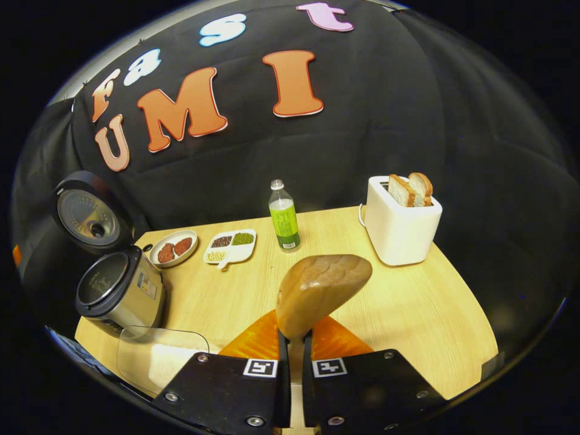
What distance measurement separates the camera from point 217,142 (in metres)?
0.59

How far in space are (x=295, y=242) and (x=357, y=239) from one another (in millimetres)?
170

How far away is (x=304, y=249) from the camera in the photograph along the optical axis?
0.51 meters

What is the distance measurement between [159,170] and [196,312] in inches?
25.17

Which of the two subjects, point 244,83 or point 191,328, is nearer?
point 191,328

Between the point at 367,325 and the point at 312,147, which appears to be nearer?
the point at 367,325

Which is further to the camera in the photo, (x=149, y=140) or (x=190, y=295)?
(x=149, y=140)

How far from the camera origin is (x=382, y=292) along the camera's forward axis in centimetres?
32.4

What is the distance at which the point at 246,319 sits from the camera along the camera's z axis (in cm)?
32.1

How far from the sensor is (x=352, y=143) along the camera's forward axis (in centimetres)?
59.0

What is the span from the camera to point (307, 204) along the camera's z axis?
0.72 m

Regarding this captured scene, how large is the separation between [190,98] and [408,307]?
88.6 cm

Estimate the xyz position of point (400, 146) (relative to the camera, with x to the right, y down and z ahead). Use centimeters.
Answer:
(39.5, -29.3, 57.4)

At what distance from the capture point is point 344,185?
26.58 inches

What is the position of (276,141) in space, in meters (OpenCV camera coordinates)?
(-0.045, -0.285, 0.597)

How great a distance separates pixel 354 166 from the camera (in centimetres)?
63.3

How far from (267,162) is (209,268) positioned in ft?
1.40

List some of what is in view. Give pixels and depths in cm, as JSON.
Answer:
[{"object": "round plate", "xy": [174, 248], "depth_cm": 59.3}, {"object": "divided tray", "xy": [231, 246], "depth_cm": 55.8}]
